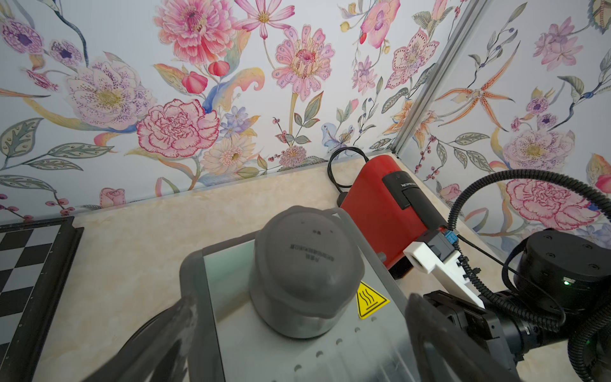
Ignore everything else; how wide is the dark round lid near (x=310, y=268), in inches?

2.7 inches

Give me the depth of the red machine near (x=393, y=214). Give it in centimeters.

37.6 centimeters

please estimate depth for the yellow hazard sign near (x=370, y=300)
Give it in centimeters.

16.8 centimeters

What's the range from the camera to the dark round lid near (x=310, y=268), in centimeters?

12.3 centimeters

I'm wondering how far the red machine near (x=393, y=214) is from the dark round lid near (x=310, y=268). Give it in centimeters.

29.7 centimeters

